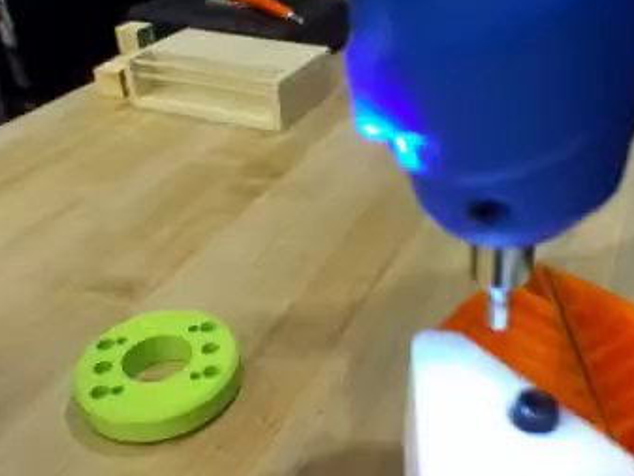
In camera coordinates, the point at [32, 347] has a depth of 43.5 cm.
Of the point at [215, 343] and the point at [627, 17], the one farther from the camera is the point at [215, 343].
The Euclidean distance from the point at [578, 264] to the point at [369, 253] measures 14.9 cm.
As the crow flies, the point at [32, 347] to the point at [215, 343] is 12.2 cm.
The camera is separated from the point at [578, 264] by 46.9 cm.
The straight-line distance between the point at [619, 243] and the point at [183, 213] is 33.6 cm.
